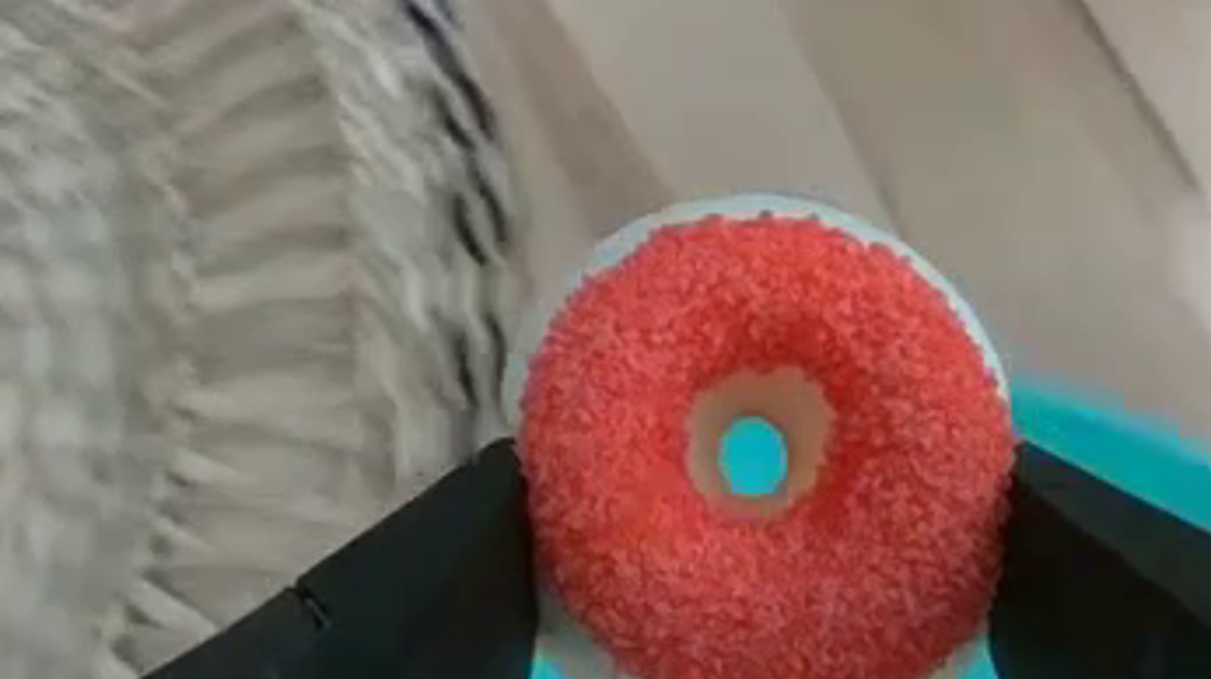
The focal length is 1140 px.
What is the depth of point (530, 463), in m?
0.096
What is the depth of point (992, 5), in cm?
22.9
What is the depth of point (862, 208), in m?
0.220
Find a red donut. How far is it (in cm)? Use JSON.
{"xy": [789, 603], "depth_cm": 9.1}
